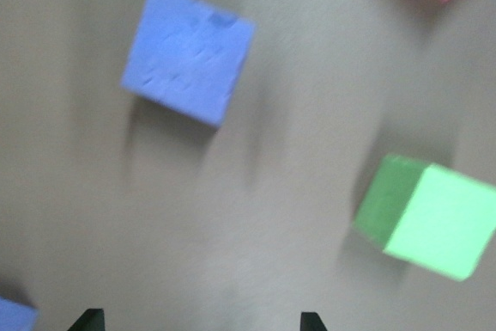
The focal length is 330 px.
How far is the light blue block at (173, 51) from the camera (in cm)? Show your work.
Real size ≈ 6.3 cm
Edge pixels: (134, 37), (238, 75)
Apparent size = sqrt((238 - 134)^2 + (75 - 37)^2) = 111 px
Distance = focal length * real size / apparent size = 330 * 6.3 / 111 = 18.7 cm
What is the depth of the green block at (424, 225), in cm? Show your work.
Real size ≈ 6.3 cm
Edge pixels: (410, 261), (447, 168)
Apparent size = sqrt((447 - 410)^2 + (261 - 168)^2) = 100 px
Distance = focal length * real size / apparent size = 330 * 6.3 / 100 = 20.8 cm
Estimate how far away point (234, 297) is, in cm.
28.4
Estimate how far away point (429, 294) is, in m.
0.284
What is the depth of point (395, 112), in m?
0.253
